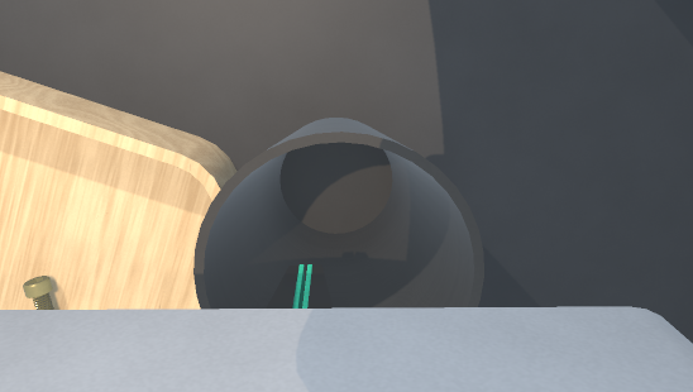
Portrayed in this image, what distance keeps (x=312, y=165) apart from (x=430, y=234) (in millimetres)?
81

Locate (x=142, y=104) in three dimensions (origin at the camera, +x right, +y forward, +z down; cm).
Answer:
(-9.7, 26.9, -4.4)

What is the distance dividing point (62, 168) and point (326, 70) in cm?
13.6

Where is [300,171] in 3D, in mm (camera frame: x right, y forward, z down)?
(-22, 276, -12)

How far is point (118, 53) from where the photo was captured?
0.26 m

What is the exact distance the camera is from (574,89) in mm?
272

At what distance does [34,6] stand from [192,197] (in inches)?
4.45

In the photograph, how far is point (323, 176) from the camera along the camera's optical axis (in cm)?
27.7

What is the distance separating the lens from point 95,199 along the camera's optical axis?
278 millimetres

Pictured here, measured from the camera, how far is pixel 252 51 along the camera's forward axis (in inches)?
10.36

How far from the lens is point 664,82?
0.27 meters

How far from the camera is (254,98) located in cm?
26.9

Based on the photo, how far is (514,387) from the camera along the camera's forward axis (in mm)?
76
